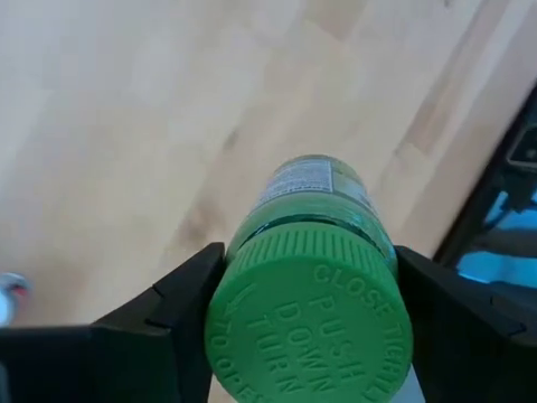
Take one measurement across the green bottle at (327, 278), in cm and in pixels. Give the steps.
Real span ~ 3.6 cm
Endpoints: (222, 278), (396, 278)
Span in the image = 396 - 222 = 174 px
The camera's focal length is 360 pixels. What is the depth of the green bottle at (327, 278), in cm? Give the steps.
Distance from the camera = focal length * real span / span in the image = 360 * 3.6 / 174 = 7.4 cm
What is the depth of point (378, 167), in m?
0.346
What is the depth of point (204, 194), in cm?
32.1
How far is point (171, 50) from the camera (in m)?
0.298
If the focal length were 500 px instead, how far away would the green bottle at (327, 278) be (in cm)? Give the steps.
Distance from the camera = focal length * real span / span in the image = 500 * 3.6 / 174 = 10.3 cm
